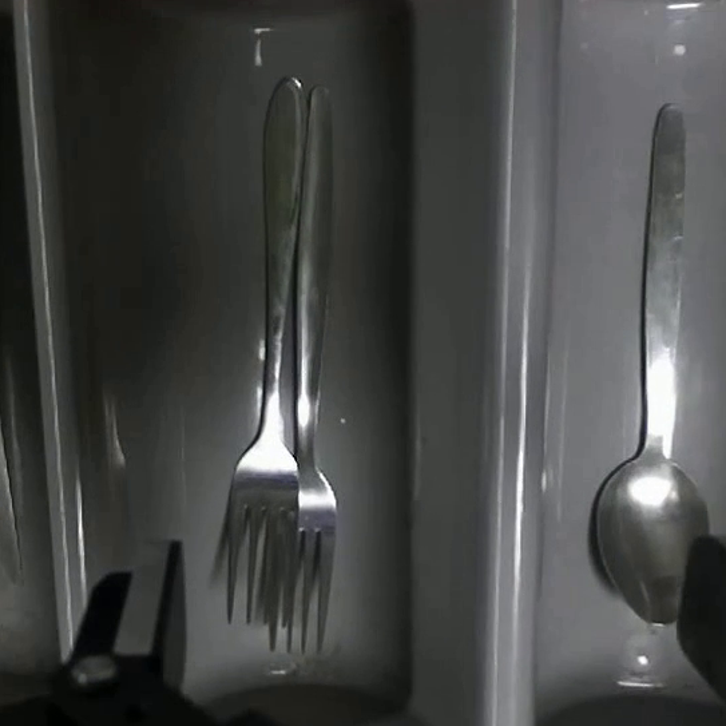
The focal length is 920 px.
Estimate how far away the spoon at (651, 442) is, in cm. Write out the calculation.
Actual span ≈ 16.1 cm
Edges: (651, 165), (651, 622)
Apparent span = 622 - 165 = 457 px
Distance = focal length × actual span / apparent span = 920 × 16.1 / 457 = 32.4 cm
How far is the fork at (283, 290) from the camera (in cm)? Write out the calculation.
Actual span ≈ 19.2 cm
Edges: (252, 617), (302, 101)
Apparent span = √((302 - 252)² + (617 - 101)²) = 518 px
Distance = focal length × actual span / apparent span = 920 × 19.2 / 518 = 34.1 cm
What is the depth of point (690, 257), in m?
0.315
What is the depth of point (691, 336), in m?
0.320
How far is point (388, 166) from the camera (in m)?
0.319
